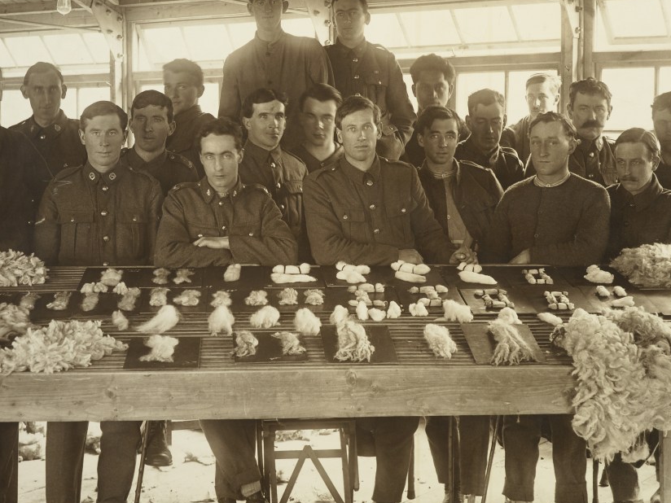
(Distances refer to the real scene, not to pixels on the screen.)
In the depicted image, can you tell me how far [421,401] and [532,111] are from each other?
285 centimetres

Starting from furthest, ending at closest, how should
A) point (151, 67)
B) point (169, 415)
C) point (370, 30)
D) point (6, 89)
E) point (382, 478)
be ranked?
point (370, 30)
point (151, 67)
point (6, 89)
point (382, 478)
point (169, 415)

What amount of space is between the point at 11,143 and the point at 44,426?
203cm

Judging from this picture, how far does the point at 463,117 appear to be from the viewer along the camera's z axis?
6.36m

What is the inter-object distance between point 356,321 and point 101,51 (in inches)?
123

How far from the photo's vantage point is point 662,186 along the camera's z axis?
4154 millimetres

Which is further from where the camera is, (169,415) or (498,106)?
(498,106)

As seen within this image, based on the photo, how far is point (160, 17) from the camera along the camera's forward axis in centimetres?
536

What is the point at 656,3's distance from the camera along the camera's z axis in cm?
626

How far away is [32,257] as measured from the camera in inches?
146

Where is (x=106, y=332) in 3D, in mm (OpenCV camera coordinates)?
(-973, 344, 3332)

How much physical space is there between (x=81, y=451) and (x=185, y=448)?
57.8 inches

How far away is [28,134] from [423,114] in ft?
7.41

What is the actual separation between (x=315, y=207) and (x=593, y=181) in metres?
1.50

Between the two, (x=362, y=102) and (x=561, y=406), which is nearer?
(x=561, y=406)

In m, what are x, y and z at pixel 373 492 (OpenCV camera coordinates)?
(0.18, 1.14, 3.72)

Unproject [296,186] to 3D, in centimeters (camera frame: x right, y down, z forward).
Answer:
(-21, -35, 424)

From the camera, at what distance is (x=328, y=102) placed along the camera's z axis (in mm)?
4290

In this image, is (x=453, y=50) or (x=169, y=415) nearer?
(x=169, y=415)

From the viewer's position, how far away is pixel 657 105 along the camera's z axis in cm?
434

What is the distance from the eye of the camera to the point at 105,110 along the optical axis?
3.96 meters

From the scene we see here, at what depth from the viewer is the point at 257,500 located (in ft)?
11.3

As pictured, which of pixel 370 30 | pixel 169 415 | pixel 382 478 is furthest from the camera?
pixel 370 30
